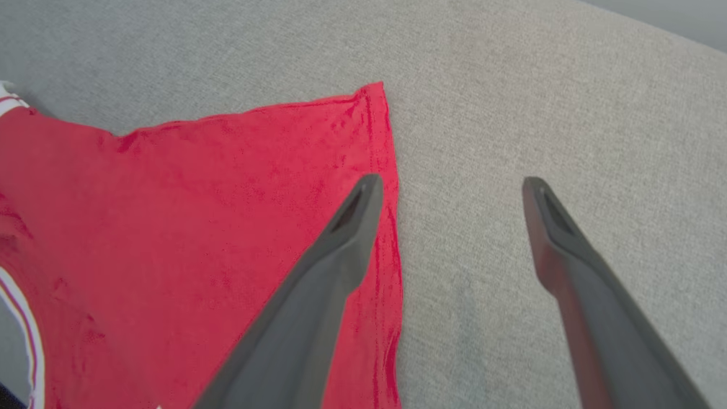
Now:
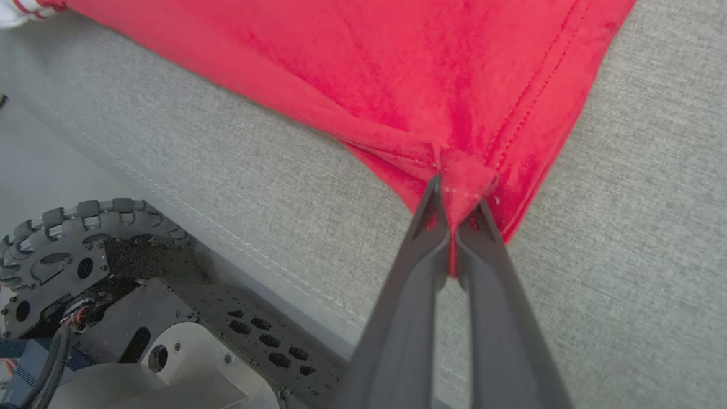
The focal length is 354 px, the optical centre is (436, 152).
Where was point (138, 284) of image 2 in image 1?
out of view
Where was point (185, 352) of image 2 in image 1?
out of view
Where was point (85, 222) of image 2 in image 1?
out of view
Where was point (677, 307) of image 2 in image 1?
out of view
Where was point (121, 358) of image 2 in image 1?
out of view
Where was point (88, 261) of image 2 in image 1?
out of view
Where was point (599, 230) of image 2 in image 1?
out of view
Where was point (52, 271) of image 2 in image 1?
out of view
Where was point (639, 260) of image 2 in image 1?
out of view
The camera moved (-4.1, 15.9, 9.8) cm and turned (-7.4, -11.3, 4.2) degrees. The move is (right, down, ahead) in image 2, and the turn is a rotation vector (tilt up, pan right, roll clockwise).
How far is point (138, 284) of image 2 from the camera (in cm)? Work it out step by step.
Same point in image 1: out of view, so can't triangulate
Depth by eye ≈ 41.0 cm
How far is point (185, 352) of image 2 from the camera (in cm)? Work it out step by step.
Same point in image 1: out of view, so can't triangulate
Depth by eye ≈ 35.9 cm
